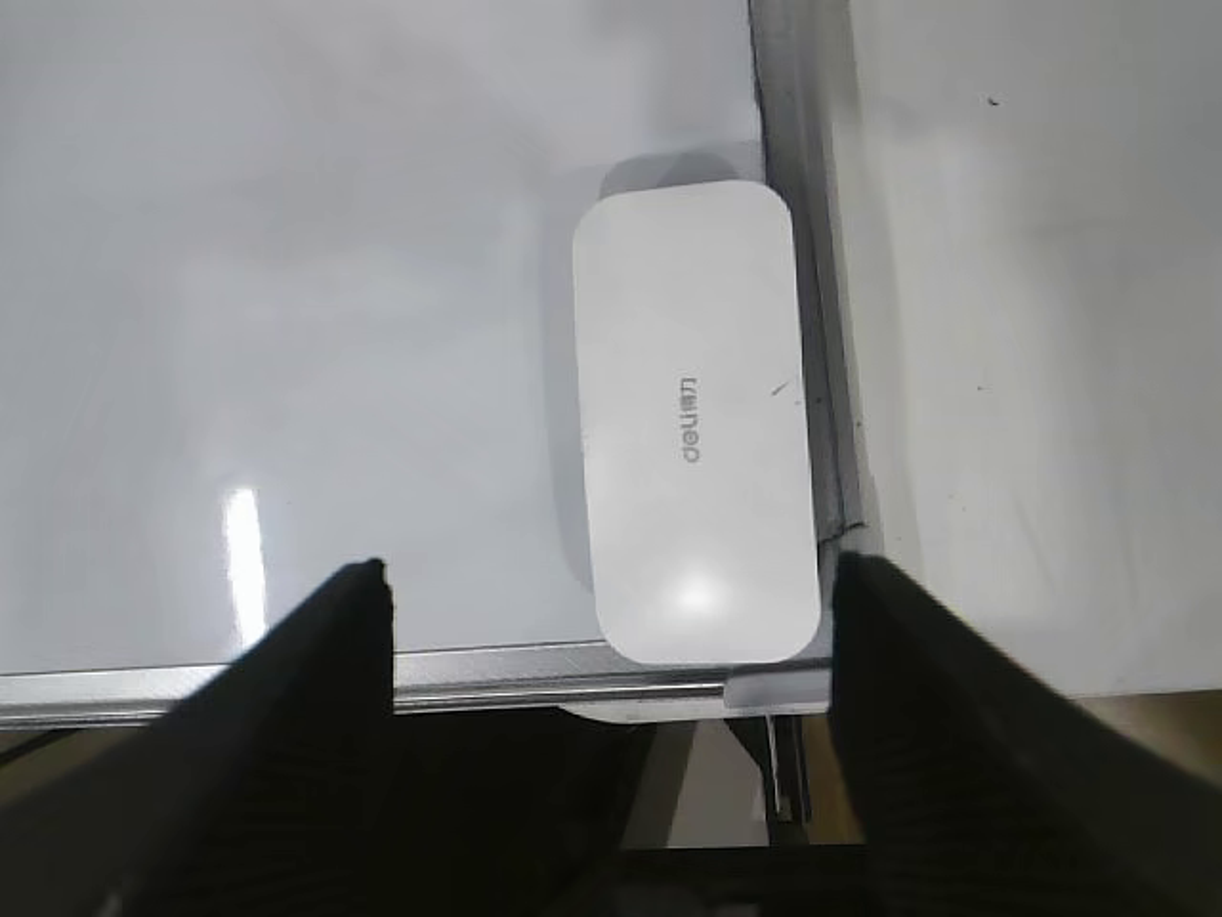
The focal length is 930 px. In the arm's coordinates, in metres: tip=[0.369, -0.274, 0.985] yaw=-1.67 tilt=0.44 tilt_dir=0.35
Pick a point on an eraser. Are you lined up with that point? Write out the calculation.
Eraser: pixel (688, 449)
Where the gripper would land: (697, 496)
Error right in the image: about -0.003 m
Error up in the image: about 0.014 m
Image right, in the arm's axes = (cos(yaw), sin(yaw)) = (cos(-1.67), sin(-1.67)) = (-0.099, -0.995)
Image up, in the arm's axes = (-sin(yaw), cos(yaw)) = (0.995, -0.099)
Move = error right * image right + error up * image up = -0.003 * (-0.099, -0.995) + 0.014 * (0.995, -0.099) = (0.014, 0.002) m
Target = tip + move = (0.369, -0.274) + (0.014, 0.002) = (0.383, -0.272) m
Length of the move = sqrt(0.014^2 + 0.002^2) = 0.014 m
Lined up (within 0.02 m)? 0.014 < 0.02, so yes
